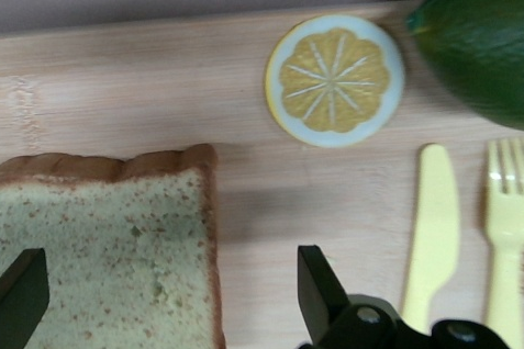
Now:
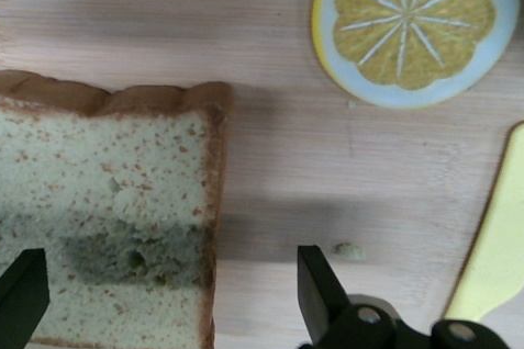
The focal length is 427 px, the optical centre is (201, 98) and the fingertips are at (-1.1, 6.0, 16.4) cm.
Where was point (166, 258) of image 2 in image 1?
[181, 284]
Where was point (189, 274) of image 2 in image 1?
[200, 294]
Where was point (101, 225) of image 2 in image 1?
[128, 265]
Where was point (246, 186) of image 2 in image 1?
[235, 219]
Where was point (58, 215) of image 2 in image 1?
[94, 261]
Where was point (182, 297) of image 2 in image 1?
[197, 315]
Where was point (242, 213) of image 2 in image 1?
[235, 241]
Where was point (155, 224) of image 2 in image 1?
[170, 258]
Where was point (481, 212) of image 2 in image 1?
[412, 215]
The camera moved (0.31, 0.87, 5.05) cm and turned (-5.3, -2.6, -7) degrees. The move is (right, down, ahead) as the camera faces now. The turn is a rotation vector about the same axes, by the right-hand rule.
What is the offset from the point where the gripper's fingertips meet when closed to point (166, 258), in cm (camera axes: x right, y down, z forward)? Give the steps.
Match in image 1: (181, 284)
Lens distortion: small
Without the rotation = (181, 284) rotated by (5.3, 2.6, 7) degrees = (181, 236)
Parallax in y = 236 - 258 = -22 px
Pixels from centre = 236 - 98 = 138 px
Depth = (focal length * move down - pixels from centre * move ahead) / parallax = (427 * 0.87 - 138 * 5.05) / (-22) = (371.49 - 696.9) / (-22) = -325.41 / (-22) = 14.8 cm
Right of the camera = (x - centre x) * depth / focal length = (166 - 201) * 14.8 / 427 = -1.2 cm
Down from the camera = (y - centre y) * depth / focal length = (258 - 98) * 14.8 / 427 = 5.5 cm
Offset = (right, down, depth) - fingertips = (-1.2, 5.5, 14.8) - (-1.1, 6.0, 16.4) = (-0.1, -0.5, -1.6) cm
Between the fingers? yes
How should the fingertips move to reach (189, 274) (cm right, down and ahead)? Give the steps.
Match in image 1: (200, 294)
Lens distortion: small
Without the rotation = (200, 294) rotated by (5.3, 2.6, 7) degrees = (198, 248)
Parallax in y = 248 - 274 = -26 px
Pixels from centre = 248 - 98 = 150 px
Depth = (focal length * move down - pixels from centre * move ahead) / parallax = (427 * 0.87 - 150 * 5.05) / (-26) = (371.49 - 757.5) / (-26) = -386.01 / (-26) = 14.8 cm
Right of the camera = (x - centre x) * depth / focal length = (189 - 201) * 14.8 / 427 = -0.4 cm
Down from the camera = (y - centre y) * depth / focal length = (274 - 98) * 14.8 / 427 = 6.1 cm
Offset = (right, down, depth) - fingertips = (-0.4, 6.1, 14.8) - (-1.1, 6.0, 16.4) = (0.7, 0.1, -1.6) cm
Between the fingers? yes
